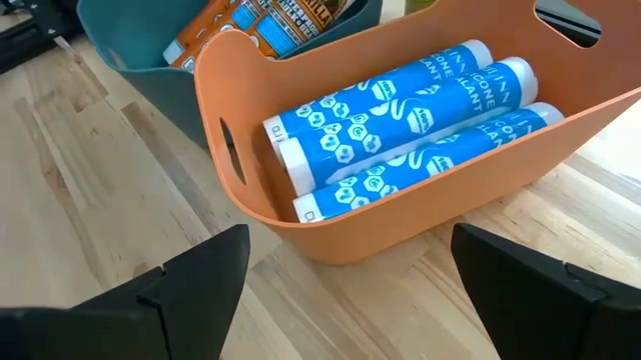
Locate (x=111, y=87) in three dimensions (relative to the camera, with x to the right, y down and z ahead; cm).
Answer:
(-29.9, -13.3, 45.6)

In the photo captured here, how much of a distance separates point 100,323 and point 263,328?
22.4 centimetres

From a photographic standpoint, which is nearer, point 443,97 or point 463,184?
point 463,184

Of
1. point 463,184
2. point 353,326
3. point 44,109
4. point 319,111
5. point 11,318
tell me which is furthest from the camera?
point 44,109

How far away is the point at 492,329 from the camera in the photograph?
0.283ft

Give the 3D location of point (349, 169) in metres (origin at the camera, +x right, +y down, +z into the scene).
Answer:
(0.021, -0.010, 0.262)

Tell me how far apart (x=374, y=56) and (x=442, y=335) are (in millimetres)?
251

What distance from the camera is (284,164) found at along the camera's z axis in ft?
0.831

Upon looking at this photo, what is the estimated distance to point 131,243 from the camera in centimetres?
30.6

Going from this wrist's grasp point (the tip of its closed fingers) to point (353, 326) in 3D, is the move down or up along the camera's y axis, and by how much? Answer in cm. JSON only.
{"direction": "down", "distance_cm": 8.9}

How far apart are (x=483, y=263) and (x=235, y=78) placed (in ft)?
0.798

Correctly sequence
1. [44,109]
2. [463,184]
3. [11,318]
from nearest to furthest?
[11,318]
[463,184]
[44,109]

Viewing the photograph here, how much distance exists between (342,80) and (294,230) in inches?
8.16

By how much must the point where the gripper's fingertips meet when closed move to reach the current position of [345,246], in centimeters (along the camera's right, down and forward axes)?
(0.3, 2.3, 9.7)

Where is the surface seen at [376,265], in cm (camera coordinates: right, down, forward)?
(4.3, 6.8, 26.4)

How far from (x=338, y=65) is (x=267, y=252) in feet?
0.611

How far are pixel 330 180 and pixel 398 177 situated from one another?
53mm

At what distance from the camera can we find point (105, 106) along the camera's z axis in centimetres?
43.2

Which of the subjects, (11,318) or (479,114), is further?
(479,114)

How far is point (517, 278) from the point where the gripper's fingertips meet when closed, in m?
0.048

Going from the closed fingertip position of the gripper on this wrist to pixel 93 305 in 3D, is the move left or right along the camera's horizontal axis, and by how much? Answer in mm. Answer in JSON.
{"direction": "left", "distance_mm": 51}

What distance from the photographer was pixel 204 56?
0.239 metres

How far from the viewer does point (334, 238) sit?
0.599 feet

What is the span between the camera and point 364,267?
0.264 m

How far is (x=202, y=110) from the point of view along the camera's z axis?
206mm

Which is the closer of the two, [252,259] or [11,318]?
[11,318]

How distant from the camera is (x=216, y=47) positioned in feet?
0.819
